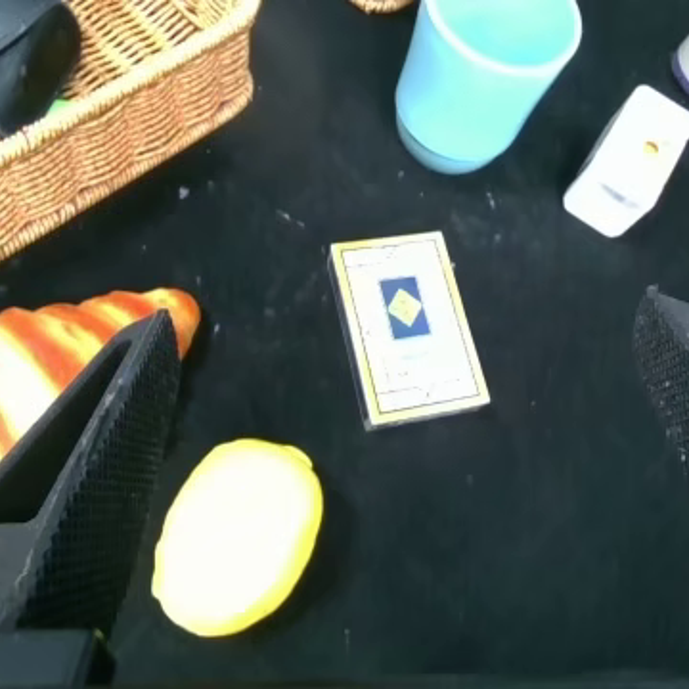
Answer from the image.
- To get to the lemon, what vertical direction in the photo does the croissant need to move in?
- down
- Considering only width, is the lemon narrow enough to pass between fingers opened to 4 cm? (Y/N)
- N
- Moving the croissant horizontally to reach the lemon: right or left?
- right
